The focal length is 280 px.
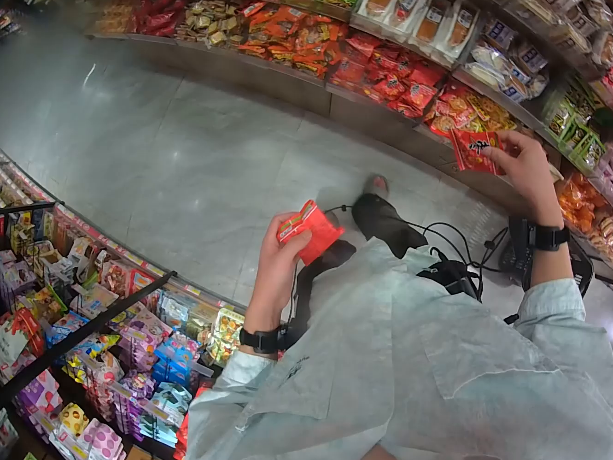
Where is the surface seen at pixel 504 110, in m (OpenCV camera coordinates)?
(0.608, -0.402, 0.684)

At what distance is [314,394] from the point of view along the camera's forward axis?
0.827ft

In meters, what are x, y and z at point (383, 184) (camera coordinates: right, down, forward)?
(0.360, -0.218, 1.295)

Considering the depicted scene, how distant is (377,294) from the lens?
15.59 inches

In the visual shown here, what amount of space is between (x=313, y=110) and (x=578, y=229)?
1.334 m

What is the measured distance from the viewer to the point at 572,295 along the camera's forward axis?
0.833ft

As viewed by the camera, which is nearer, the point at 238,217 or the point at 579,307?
the point at 579,307

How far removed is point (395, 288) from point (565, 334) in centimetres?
26.3

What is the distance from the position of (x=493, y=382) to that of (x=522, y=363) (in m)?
0.034

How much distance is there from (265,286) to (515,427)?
354 millimetres

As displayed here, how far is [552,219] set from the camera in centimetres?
28.4

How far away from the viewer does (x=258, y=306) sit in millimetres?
403

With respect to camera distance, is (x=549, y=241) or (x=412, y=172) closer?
(x=549, y=241)

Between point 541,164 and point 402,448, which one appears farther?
point 541,164

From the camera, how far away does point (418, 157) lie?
1.371 meters

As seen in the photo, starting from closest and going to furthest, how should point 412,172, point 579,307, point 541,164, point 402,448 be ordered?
point 402,448 → point 579,307 → point 541,164 → point 412,172

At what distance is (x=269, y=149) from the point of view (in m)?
1.405

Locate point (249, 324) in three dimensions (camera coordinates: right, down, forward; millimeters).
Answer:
(-89, 139, 406)

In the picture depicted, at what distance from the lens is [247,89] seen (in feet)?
4.596

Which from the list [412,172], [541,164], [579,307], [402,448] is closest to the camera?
[402,448]

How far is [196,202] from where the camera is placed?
1471 millimetres

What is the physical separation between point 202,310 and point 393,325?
45.99 inches

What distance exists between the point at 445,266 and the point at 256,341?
0.327m
